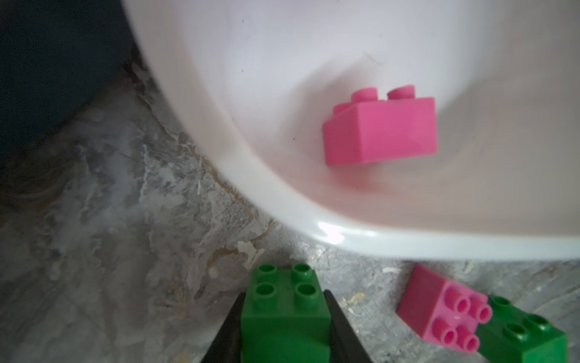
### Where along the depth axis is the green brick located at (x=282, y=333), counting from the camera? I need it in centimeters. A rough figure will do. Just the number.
7

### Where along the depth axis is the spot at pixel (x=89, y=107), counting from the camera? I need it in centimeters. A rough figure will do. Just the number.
8

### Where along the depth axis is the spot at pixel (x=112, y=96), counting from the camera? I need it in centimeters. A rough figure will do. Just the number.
8

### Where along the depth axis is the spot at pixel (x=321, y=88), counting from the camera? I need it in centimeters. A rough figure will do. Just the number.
9

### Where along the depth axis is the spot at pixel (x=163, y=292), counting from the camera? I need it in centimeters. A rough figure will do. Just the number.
9

